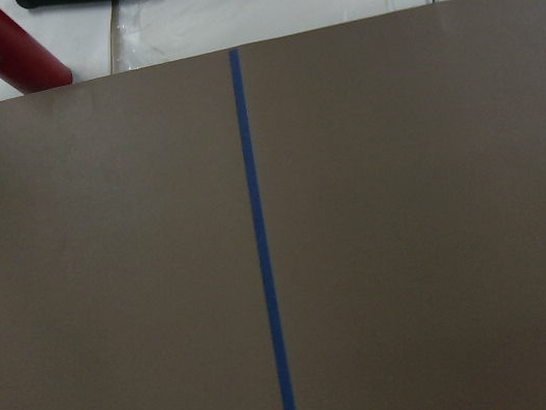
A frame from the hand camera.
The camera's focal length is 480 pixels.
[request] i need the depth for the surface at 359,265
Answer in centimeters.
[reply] approximately 41.7 centimeters
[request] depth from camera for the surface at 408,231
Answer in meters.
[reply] approximately 0.417 meters
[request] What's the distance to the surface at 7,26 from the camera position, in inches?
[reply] approximately 20.4 inches
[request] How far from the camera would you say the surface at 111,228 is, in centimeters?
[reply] approximately 46.9 centimeters
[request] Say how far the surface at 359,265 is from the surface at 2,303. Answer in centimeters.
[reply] approximately 34.3 centimeters
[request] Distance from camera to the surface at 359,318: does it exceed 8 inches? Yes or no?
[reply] yes
